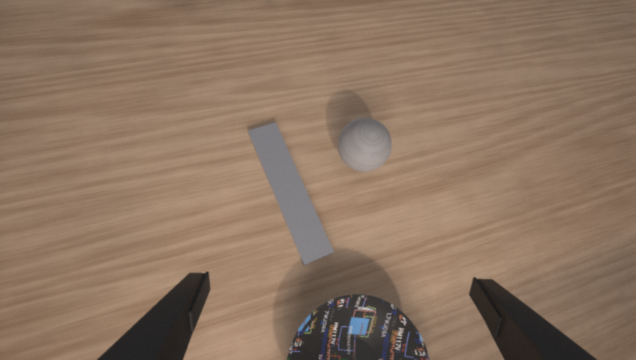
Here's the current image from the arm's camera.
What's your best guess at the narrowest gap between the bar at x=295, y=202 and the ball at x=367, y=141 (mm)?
about 43mm

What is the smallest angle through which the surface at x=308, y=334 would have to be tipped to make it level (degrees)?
about 46 degrees

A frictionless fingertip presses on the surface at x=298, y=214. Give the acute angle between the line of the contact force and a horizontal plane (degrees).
about 90 degrees

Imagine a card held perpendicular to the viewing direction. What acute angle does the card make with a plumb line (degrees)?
about 67 degrees

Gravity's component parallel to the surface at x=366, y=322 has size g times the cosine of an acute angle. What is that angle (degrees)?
about 48 degrees

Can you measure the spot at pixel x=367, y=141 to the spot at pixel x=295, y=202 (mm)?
about 86mm

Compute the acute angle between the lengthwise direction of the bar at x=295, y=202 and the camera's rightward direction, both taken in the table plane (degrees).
about 66 degrees

